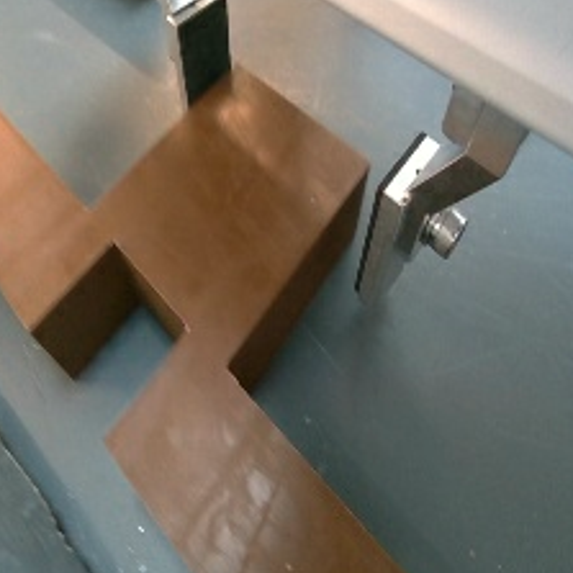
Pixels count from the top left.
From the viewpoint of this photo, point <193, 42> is 0.147m away.
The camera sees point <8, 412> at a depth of 0.129m.
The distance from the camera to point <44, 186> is 0.127m.
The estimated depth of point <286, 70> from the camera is 0.194m.
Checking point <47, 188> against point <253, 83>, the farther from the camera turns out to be point <253, 83>.
